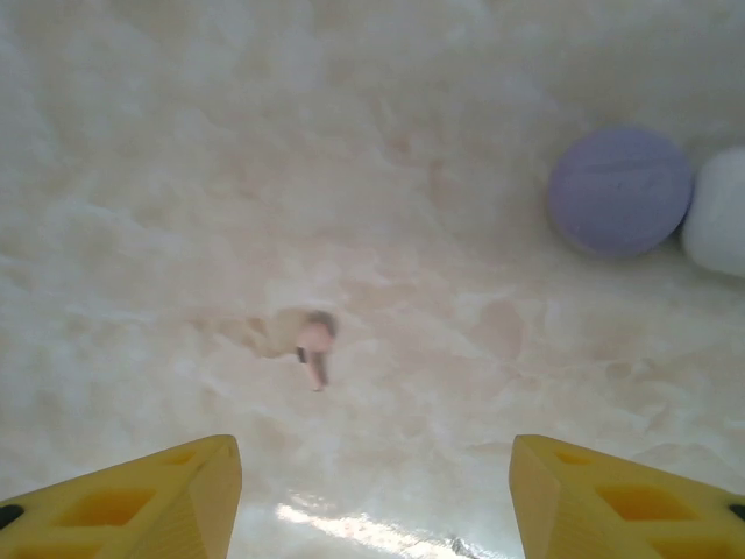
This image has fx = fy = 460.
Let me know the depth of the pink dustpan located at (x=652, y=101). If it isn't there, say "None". None
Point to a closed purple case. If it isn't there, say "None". (x=621, y=191)
